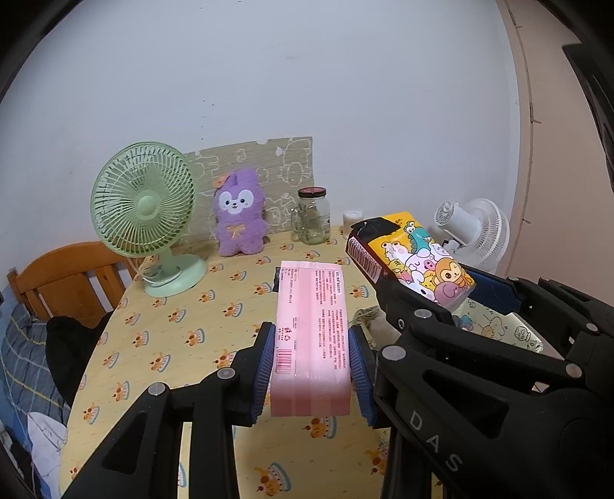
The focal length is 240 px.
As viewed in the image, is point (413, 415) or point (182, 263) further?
point (182, 263)

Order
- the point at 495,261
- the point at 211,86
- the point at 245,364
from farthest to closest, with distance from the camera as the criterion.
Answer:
the point at 495,261 → the point at 211,86 → the point at 245,364

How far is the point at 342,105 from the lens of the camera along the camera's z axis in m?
0.56

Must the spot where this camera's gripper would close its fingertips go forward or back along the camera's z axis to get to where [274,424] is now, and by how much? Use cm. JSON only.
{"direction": "forward", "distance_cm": 9.8}

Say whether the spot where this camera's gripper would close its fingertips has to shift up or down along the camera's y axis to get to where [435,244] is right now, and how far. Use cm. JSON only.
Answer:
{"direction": "up", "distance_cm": 5.0}

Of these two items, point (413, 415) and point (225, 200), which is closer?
point (413, 415)

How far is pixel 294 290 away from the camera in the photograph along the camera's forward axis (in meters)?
0.14

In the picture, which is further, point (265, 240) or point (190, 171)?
point (265, 240)

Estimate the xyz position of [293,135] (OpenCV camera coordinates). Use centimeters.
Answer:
(-4.5, -36.9, 58.2)

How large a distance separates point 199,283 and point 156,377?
25.3 centimetres

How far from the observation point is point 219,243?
58.8 centimetres

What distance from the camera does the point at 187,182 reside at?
0.39 metres

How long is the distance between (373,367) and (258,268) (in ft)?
1.58

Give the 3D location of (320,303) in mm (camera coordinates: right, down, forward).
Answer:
(6, 19, 132)

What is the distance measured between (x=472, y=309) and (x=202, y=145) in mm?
702

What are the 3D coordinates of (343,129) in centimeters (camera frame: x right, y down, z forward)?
(9.8, -40.5, 59.8)

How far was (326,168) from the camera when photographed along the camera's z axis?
64.9cm

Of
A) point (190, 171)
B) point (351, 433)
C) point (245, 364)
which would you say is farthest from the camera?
point (190, 171)

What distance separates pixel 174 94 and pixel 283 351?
697mm

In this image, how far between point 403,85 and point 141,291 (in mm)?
962

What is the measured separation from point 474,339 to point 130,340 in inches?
19.12

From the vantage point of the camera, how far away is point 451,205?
0.64m

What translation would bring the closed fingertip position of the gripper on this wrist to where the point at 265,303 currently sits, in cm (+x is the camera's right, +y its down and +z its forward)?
(-8.1, 2.9, 29.4)

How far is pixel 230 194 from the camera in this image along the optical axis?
0.56 m

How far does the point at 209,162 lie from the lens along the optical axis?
56.2 cm

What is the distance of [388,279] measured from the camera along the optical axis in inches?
4.80

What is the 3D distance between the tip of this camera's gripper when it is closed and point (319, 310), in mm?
13
